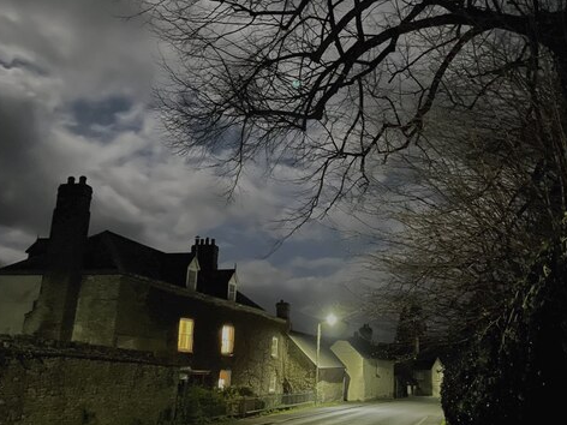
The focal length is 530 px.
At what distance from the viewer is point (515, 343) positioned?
4.28 m

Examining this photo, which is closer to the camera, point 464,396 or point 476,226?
point 476,226

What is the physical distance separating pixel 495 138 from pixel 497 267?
153 cm

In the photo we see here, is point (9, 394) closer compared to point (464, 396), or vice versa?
point (464, 396)

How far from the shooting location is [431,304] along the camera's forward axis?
21.4ft

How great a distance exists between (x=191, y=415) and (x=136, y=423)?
4655mm

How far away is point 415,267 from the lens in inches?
236

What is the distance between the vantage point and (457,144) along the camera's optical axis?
5118 mm

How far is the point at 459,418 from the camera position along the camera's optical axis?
895cm

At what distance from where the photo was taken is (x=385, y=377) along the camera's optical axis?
2549 inches

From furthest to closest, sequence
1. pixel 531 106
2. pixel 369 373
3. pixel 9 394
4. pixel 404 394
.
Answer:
1. pixel 404 394
2. pixel 369 373
3. pixel 9 394
4. pixel 531 106

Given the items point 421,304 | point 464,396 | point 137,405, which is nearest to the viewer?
point 421,304

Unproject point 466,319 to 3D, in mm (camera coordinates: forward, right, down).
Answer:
(6410, 2269, 1331)

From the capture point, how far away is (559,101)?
13.9 ft

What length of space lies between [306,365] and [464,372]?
34914 mm

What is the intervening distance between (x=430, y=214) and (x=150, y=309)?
78.2ft

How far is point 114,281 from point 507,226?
23495 millimetres

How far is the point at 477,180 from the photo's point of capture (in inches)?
201

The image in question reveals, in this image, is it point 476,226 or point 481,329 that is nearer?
point 476,226

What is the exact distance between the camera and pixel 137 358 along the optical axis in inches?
794

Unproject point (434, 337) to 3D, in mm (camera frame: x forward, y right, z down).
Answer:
(7672, 2227, 1852)

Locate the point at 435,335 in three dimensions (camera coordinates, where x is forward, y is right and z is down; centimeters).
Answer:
(736, 215, 174)

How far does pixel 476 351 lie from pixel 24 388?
40.6 feet
